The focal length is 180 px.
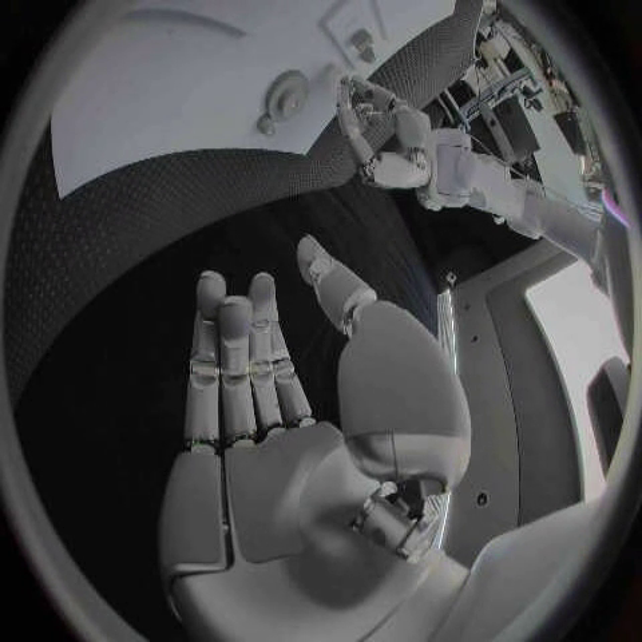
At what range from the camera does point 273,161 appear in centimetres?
27.9

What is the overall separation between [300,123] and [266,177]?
0.113m

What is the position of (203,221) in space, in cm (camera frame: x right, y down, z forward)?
(-19.3, -13.6, 25.6)

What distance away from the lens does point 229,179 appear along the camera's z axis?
232 millimetres

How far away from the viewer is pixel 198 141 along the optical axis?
132mm

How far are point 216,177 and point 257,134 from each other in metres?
0.077

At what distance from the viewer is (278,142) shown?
232 millimetres

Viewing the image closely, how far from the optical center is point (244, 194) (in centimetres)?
29.6

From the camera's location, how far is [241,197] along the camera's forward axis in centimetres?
29.5

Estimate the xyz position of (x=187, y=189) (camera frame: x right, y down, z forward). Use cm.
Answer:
(-17.1, -13.9, 17.8)

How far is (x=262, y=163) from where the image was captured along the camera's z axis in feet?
0.865

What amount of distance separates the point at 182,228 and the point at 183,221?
0.49 inches

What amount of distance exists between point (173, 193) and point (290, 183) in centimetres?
30.4

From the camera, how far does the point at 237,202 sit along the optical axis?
0.980 ft

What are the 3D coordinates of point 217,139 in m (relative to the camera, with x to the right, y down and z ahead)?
(-0.115, -0.169, 0.150)

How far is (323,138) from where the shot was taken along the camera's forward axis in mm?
318
